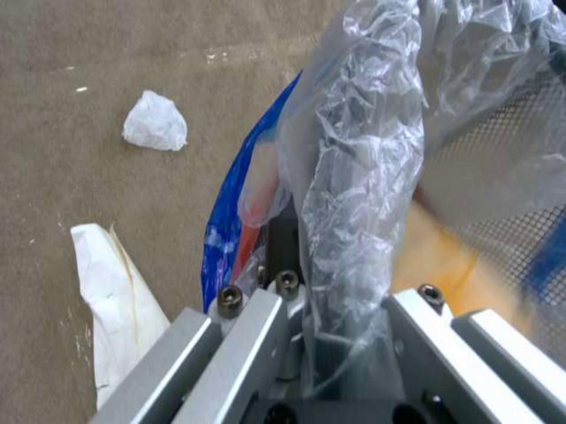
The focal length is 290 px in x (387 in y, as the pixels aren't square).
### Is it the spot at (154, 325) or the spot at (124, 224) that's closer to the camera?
the spot at (154, 325)

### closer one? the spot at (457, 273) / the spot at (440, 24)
the spot at (440, 24)

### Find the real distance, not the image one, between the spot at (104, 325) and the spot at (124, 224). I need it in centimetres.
approximately 13.5 cm

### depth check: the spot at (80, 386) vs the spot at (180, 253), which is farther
the spot at (180, 253)

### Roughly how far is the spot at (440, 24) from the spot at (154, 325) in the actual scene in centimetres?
approximately 41.4 cm

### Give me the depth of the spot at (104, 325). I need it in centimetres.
approximately 36.8 cm

